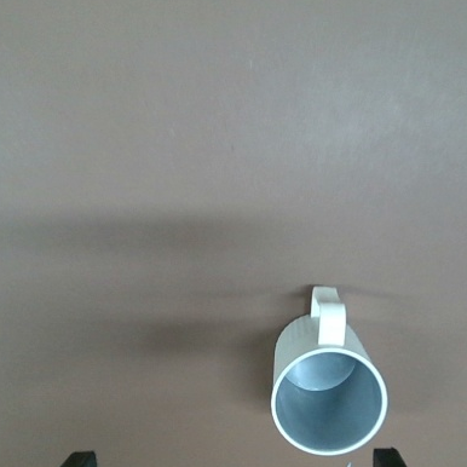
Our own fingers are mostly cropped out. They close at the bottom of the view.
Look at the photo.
Is the cup at (330,399) still farther away than 10 cm along the line the tool tip is pointing?
Answer:
yes
Left or right: where is the cup at (330,399) relative to the jaws?
Answer:
right
